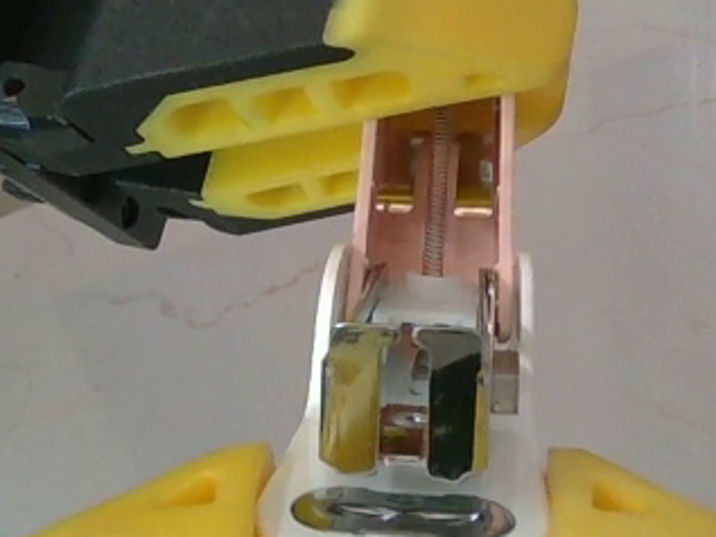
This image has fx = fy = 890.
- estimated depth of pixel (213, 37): 107 mm
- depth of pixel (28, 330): 485 mm
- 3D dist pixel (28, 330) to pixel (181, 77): 411 mm
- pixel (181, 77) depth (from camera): 109 mm
